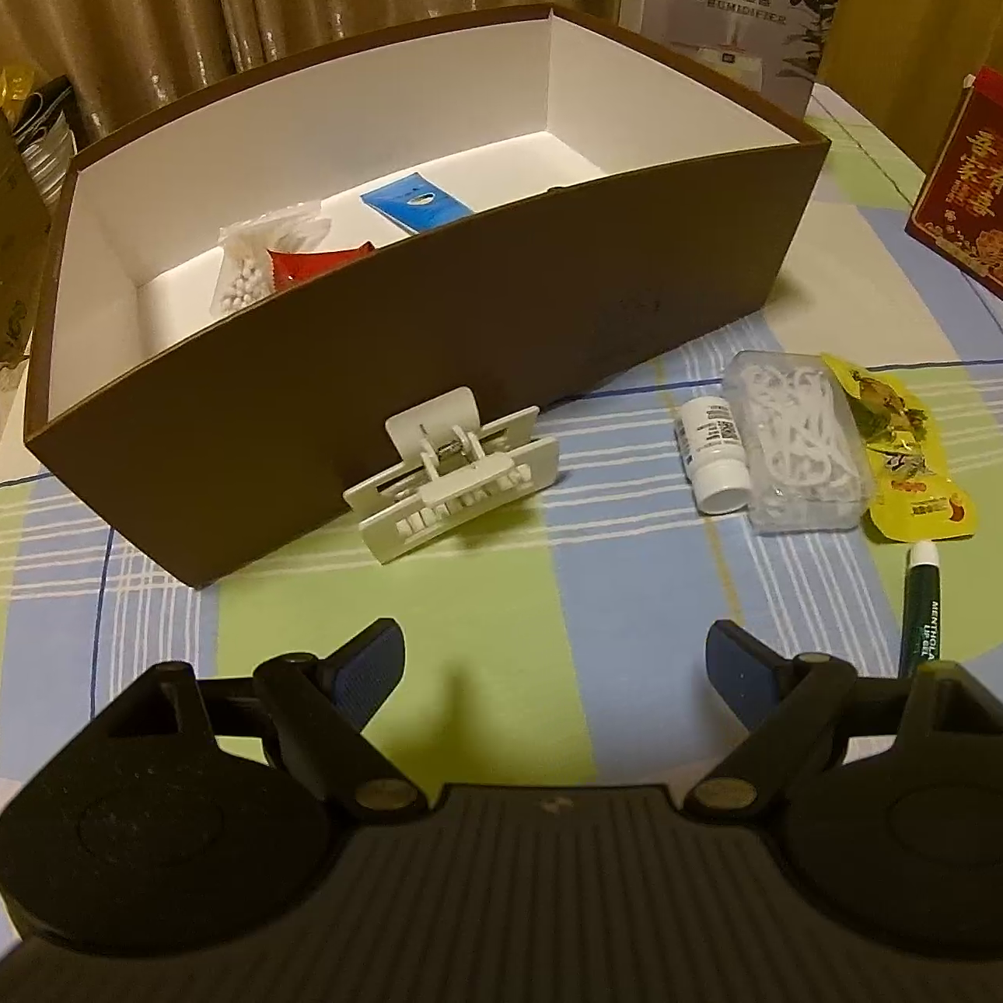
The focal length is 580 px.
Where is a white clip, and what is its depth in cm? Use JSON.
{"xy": [461, 467], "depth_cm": 20.9}
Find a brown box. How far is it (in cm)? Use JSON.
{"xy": [638, 193], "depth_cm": 18.6}
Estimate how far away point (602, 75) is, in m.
0.318
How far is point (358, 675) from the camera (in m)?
0.110
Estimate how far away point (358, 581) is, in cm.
22.6
